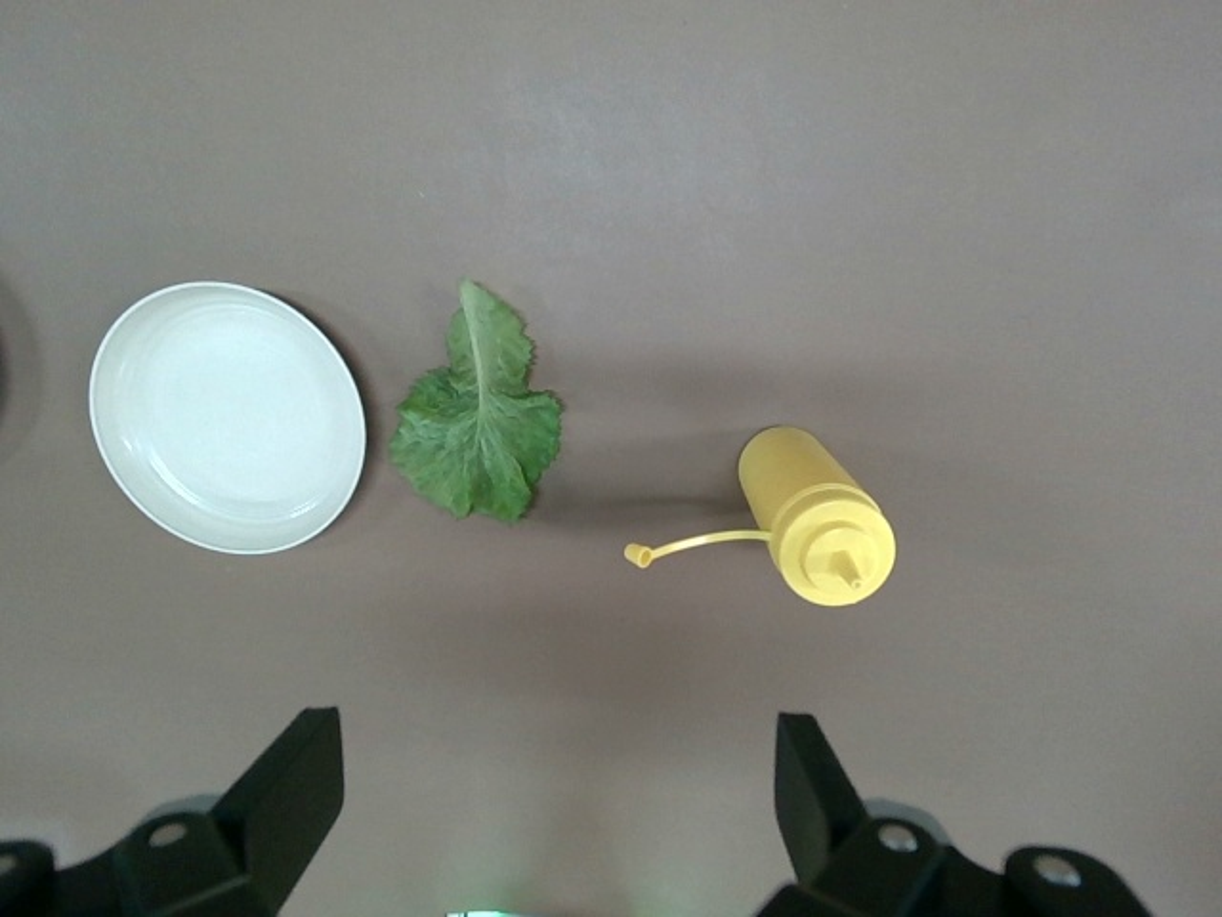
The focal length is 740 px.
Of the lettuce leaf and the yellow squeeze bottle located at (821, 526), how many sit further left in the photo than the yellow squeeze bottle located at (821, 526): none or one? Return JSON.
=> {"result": "one"}
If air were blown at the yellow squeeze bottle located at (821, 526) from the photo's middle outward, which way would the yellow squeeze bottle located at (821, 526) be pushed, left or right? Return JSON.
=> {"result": "right"}
